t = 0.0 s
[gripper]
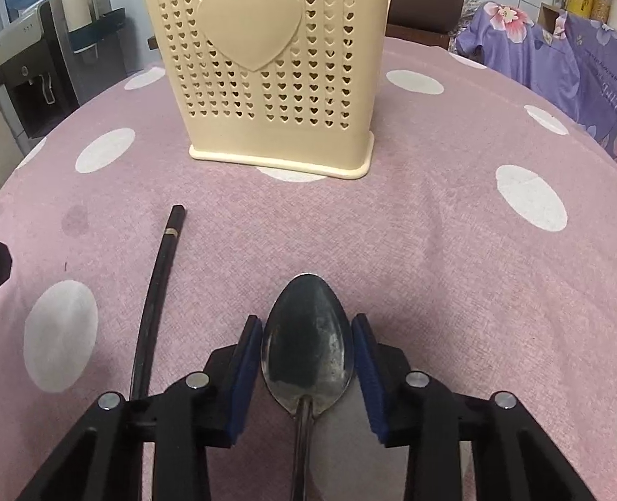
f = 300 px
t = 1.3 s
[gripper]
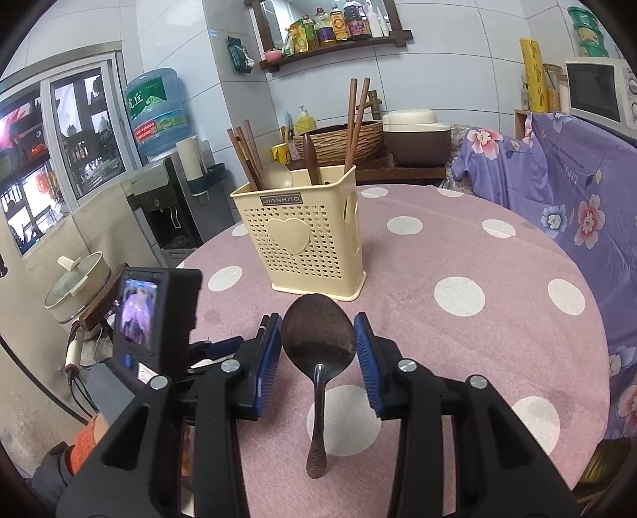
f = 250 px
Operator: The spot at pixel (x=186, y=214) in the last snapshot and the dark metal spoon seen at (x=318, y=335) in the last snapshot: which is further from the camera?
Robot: The spot at pixel (x=186, y=214) in the last snapshot.
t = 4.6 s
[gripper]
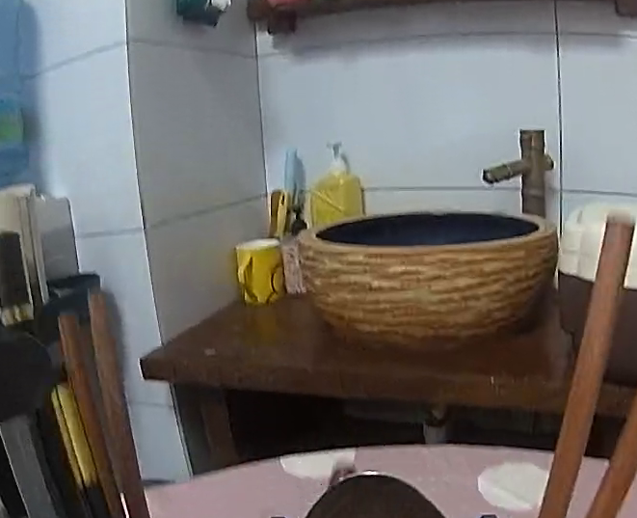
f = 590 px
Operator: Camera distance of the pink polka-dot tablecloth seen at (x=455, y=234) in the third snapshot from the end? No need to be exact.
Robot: 16 cm.
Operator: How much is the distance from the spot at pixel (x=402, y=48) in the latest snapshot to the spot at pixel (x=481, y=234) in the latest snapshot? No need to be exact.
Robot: 40 cm.
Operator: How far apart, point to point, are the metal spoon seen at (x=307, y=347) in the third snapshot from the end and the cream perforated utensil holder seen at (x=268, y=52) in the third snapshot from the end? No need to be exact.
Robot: 14 cm.
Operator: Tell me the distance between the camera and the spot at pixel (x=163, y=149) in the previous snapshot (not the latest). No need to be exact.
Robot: 82 cm.
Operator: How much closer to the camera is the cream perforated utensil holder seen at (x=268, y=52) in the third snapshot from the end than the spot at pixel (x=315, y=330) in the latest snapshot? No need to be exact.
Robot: 78 cm.
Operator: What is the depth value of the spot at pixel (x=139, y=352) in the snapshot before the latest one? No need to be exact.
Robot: 11 cm.
